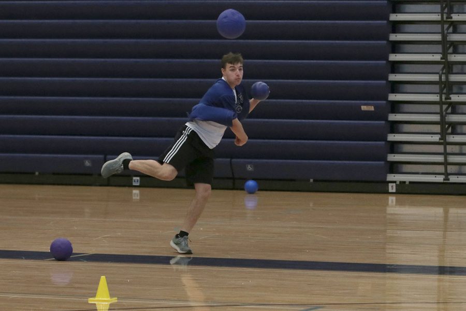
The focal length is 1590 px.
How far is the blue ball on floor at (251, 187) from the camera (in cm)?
2098.4
